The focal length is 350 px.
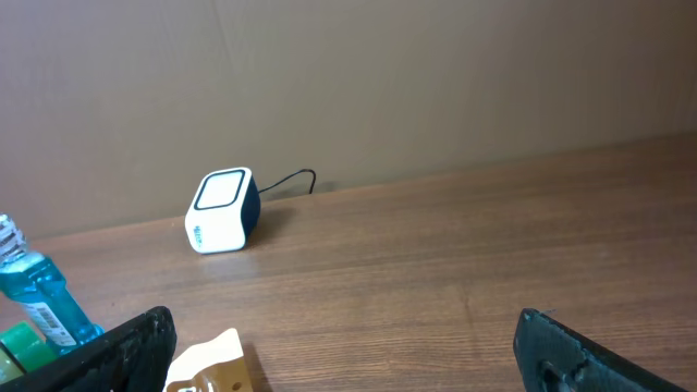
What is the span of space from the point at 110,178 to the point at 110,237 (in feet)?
0.375

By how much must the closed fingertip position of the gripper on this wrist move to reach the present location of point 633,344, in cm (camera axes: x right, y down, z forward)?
(22.1, 8.0, 17.3)

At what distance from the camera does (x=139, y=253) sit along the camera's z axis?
577 millimetres

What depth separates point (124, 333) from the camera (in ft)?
0.245

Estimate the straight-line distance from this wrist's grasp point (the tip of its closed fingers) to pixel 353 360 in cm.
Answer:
24.0

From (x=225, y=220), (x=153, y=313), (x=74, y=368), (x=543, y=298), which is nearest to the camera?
(x=74, y=368)

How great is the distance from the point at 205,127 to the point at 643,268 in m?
0.628

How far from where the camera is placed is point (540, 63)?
0.537 metres

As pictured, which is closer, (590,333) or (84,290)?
(590,333)

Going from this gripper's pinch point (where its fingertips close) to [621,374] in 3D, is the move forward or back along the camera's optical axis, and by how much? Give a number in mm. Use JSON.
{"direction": "back", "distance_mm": 34}

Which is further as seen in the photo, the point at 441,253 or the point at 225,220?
the point at 225,220

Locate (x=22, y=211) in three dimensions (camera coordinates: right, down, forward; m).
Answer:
(-0.661, 0.034, 0.717)

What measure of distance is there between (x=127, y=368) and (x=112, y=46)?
65.4 cm

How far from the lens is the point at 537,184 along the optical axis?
513mm

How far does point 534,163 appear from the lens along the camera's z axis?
0.573 m

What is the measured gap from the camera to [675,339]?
26.6 cm

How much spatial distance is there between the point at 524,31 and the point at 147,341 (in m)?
0.603

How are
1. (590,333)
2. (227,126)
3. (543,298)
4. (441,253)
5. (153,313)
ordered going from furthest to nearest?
(227,126) → (441,253) → (543,298) → (590,333) → (153,313)

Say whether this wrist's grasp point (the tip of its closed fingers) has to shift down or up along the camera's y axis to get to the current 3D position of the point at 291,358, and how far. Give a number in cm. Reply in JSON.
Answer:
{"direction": "down", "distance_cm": 11.5}

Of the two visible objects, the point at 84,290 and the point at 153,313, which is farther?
the point at 84,290

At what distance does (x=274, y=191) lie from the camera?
660mm

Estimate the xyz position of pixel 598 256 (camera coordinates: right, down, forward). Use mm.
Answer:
(260, 63, 359)

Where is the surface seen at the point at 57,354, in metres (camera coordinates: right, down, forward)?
(-0.281, 0.155, 0.341)

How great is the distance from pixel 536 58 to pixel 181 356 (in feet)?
1.988

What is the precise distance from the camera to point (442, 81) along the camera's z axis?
0.557m

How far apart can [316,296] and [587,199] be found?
367 mm

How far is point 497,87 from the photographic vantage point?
0.556m
